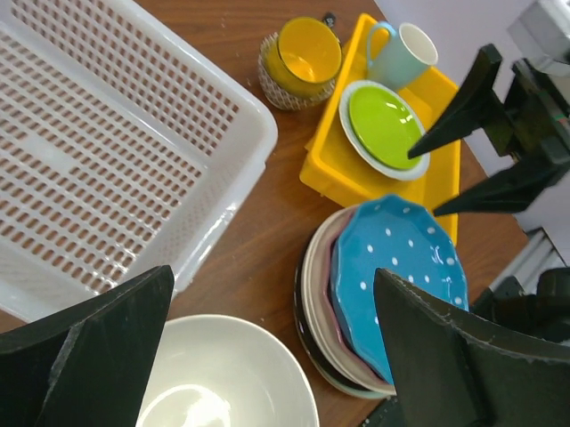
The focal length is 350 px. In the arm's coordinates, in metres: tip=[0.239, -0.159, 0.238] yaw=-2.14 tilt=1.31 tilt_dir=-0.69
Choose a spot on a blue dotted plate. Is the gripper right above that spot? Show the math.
Blue dotted plate: at (393, 235)
Spot straight below the gripper: (196, 319)
Offset right in the picture ≈ 0.204 m
Offset up in the picture ≈ 0.104 m
Picture right, in the arm's axes = (cos(yaw), sin(yaw)) = (cos(-2.14), sin(-2.14)) = (-0.539, -0.842)
Picture up, in the arm's axes = (-sin(yaw), cos(yaw)) = (0.842, -0.539)
Move = offset right × picture right + offset up × picture up = 0.204 × (-0.539, -0.842) + 0.104 × (0.842, -0.539) = (-0.022, -0.228) m
Goal = tip + move = (0.239, -0.159) + (-0.022, -0.228) = (0.217, -0.387) m
Length of the move = √((-0.022)² + (-0.228)²) = 0.229 m
Lined up (within 0.02 m)? 0.229 ≥ 0.02, so no
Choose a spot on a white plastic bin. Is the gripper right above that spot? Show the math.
White plastic bin: at (135, 147)
Spot straight below the gripper: (196, 319)
Offset right in the picture ≈ -0.070 m
Offset up in the picture ≈ 0.190 m
Picture right, in the arm's axes = (cos(yaw), sin(yaw)) = (cos(-2.14), sin(-2.14)) = (-0.539, -0.842)
Picture up, in the arm's axes = (-sin(yaw), cos(yaw)) = (0.842, -0.539)
Move = offset right × picture right + offset up × picture up = -0.070 × (-0.539, -0.842) + 0.190 × (0.842, -0.539) = (0.198, -0.043) m
Goal = tip + move = (0.239, -0.159) + (0.198, -0.043) = (0.437, -0.202) m
Length of the move = √(0.198² + (-0.043)²) = 0.203 m
Lined up (within 0.02 m)? 0.203 ≥ 0.02, so no
